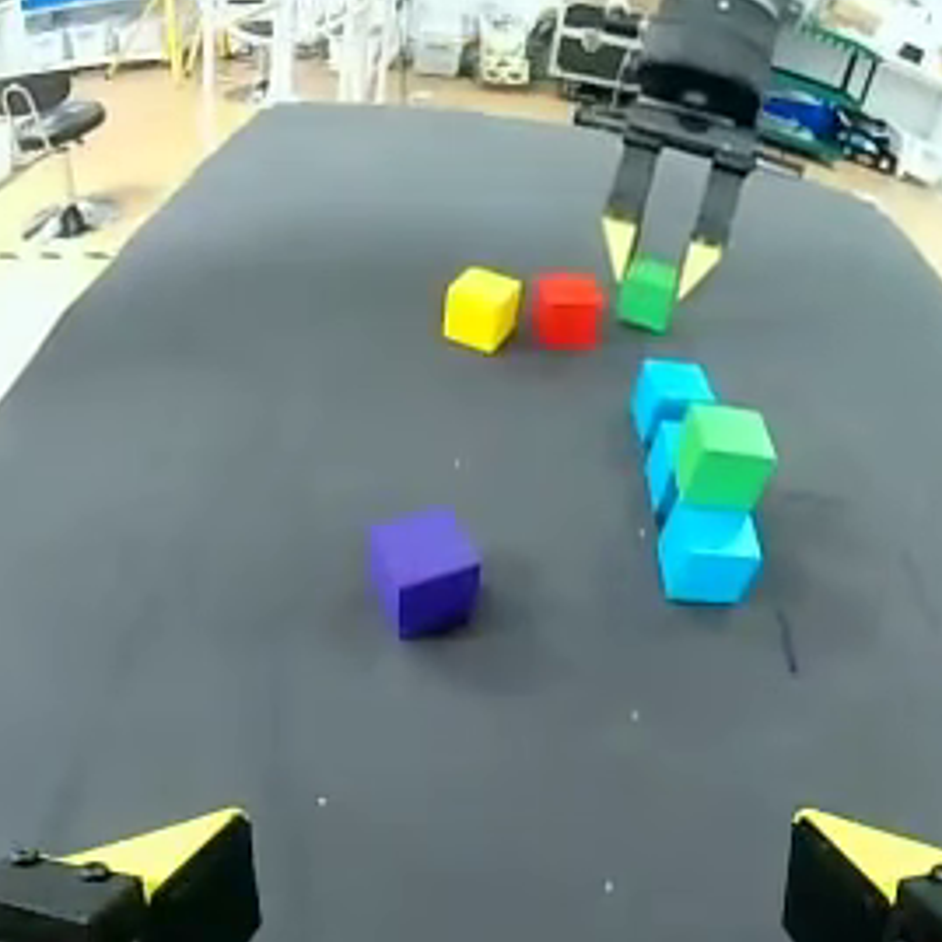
larger camera distance the purple cube @ column 421, row 555 or the yellow cube @ column 481, row 299 = The yellow cube
the red cube @ column 569, row 299 vs the green cube @ column 723, row 467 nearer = The green cube
required jaw opening for the green cube @ column 723, row 467 = 3.6 cm
